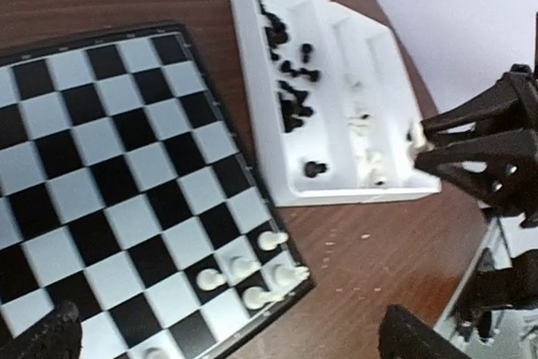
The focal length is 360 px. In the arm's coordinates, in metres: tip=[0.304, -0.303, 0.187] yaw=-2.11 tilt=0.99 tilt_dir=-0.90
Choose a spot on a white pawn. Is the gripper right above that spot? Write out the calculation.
White pawn: pixel (269, 240)
Going straight down, the gripper lands at: (118, 314)
Offset right in the picture ≈ 0.119 m
Offset up in the picture ≈ 0.066 m
Picture right, in the arm's axes = (cos(yaw), sin(yaw)) = (cos(-2.11), sin(-2.11)) = (-0.513, -0.858)
Picture up, in the arm's axes = (-sin(yaw), cos(yaw)) = (0.858, -0.513)
Move = offset right * picture right + offset up * picture up = 0.119 * (-0.513, -0.858) + 0.066 * (0.858, -0.513) = (-0.004, -0.136) m
Goal = tip + move = (0.304, -0.303) + (-0.004, -0.136) = (0.300, -0.439) m
Length of the move = sqrt((-0.004)^2 + (-0.136)^2) = 0.136 m
Lined up (within 0.02 m)? 0.136 >= 0.02, so no
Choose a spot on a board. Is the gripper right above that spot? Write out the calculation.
Board: pixel (72, 168)
Going straight down, the gripper lands at: (118, 314)
Offset right in the picture ≈ -0.045 m
Offset up in the picture ≈ 0.097 m
Picture right, in the arm's axes = (cos(yaw), sin(yaw)) = (cos(-2.11), sin(-2.11)) = (-0.513, -0.858)
Picture up, in the arm's axes = (-sin(yaw), cos(yaw)) = (0.858, -0.513)
Move = offset right * picture right + offset up * picture up = -0.045 * (-0.513, -0.858) + 0.097 * (0.858, -0.513) = (0.106, -0.011) m
Goal = tip + move = (0.304, -0.303) + (0.106, -0.011) = (0.410, -0.314) m
Length of the move = sqrt(0.106^2 + (-0.011)^2) = 0.107 m
Lined up (within 0.02 m)? 0.107 >= 0.02, so no
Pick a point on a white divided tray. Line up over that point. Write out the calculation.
White divided tray: pixel (363, 103)
Going straight down, the gripper lands at: (118, 314)
Offset right in the picture ≈ 0.287 m
Offset up in the picture ≈ 0.263 m
Picture right, in the arm's axes = (cos(yaw), sin(yaw)) = (cos(-2.11), sin(-2.11)) = (-0.513, -0.858)
Picture up, in the arm's axes = (-sin(yaw), cos(yaw)) = (0.858, -0.513)
Move = offset right * picture right + offset up * picture up = 0.287 * (-0.513, -0.858) + 0.263 * (0.858, -0.513) = (0.078, -0.381) m
Goal = tip + move = (0.304, -0.303) + (0.078, -0.381) = (0.382, -0.684) m
Length of the move = sqrt(0.078^2 + (-0.381)^2) = 0.389 m
Lined up already (within 0.02 m)? 0.389 >= 0.02, so no
